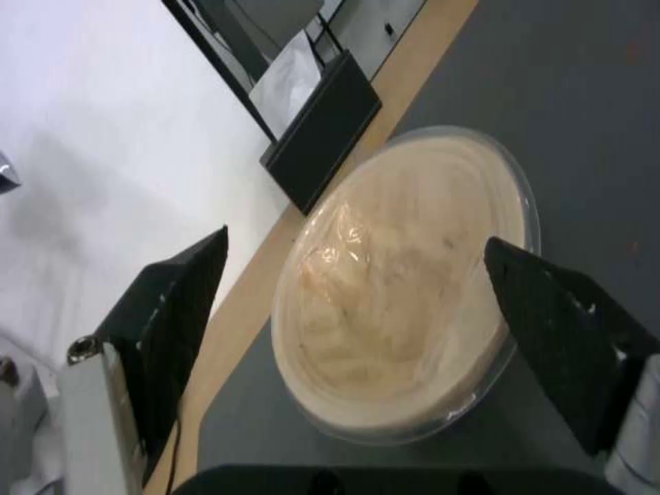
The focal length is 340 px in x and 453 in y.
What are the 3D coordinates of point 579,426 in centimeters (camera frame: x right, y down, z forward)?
(6.3, 3.3, 8.2)

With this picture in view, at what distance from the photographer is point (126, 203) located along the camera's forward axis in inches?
24.35

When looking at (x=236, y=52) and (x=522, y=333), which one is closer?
(x=522, y=333)

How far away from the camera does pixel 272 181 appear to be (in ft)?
2.263

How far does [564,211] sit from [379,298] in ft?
0.395

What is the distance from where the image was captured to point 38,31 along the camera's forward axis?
1.766 feet

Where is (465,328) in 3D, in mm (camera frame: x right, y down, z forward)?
(51, 22, 126)

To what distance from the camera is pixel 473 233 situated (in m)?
0.169

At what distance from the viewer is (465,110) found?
0.342 m

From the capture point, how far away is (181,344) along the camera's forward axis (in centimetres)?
9.1

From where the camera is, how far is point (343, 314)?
0.251 metres

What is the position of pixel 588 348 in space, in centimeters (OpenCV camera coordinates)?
(6.1, 1.8, 7.8)

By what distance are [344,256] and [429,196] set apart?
0.271ft

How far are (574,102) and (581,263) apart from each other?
11.1cm

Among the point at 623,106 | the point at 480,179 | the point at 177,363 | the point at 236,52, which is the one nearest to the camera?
the point at 177,363

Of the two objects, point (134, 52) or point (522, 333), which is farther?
point (134, 52)

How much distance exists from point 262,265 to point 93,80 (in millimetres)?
377

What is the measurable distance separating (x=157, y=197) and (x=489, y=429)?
0.633 meters

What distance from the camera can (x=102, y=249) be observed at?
2.035ft

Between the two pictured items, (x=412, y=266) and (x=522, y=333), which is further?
(x=412, y=266)

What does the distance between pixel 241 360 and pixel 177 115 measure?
1.253ft

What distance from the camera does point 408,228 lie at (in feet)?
0.790

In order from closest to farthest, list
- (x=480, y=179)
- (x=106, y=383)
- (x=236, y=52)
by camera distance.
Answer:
(x=106, y=383), (x=480, y=179), (x=236, y=52)
